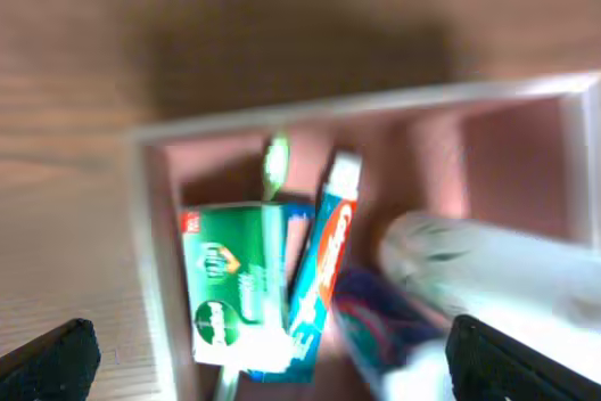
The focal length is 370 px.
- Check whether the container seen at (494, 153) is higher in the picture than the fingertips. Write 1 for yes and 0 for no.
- 1
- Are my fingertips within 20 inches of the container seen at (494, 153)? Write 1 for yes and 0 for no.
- 1
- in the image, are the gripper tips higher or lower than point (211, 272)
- lower
